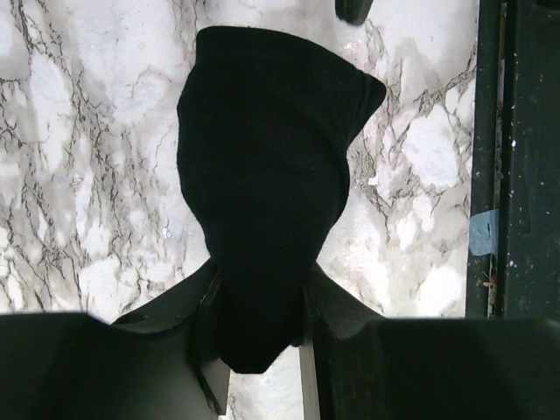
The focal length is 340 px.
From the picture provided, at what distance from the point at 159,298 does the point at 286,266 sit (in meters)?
0.037

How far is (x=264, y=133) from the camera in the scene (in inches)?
3.95

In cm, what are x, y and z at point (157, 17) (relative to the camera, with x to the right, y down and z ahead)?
(-8.2, -13.0, 22.4)

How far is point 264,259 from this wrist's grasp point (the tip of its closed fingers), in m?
0.048

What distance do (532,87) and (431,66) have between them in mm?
77

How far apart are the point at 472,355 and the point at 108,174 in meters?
0.242

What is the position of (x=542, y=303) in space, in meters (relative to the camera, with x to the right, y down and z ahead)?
(0.196, 0.067, 0.255)

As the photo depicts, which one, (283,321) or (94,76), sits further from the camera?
(94,76)

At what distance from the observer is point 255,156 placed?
0.100 m

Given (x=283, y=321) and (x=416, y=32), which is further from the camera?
(x=416, y=32)

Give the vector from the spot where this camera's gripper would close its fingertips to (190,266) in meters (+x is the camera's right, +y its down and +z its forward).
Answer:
(-0.057, 0.017, 0.087)

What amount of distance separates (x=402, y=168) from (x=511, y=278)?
0.119m

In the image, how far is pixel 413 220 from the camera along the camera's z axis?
0.244m

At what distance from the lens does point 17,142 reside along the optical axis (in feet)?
0.734

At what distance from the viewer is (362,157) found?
23.9cm

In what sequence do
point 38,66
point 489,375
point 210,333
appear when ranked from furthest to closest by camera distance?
point 38,66 > point 210,333 > point 489,375

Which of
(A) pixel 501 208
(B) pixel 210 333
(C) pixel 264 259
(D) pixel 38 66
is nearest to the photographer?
(B) pixel 210 333

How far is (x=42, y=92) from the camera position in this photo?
22.3 cm

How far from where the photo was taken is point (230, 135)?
10.0 centimetres

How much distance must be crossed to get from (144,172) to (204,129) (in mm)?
147

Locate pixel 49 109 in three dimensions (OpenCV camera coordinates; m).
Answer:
(-0.154, -0.069, 0.224)

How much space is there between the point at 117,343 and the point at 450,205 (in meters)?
0.248

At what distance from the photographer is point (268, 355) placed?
0.102 metres

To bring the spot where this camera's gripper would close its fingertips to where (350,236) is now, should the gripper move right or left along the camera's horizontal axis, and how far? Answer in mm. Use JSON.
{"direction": "right", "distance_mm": 54}

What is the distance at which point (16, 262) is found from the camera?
8.99 inches

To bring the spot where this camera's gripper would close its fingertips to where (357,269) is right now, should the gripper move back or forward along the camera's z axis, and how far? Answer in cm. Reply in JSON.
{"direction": "forward", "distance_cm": 9.4}

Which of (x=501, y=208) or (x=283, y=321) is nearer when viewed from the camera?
(x=283, y=321)
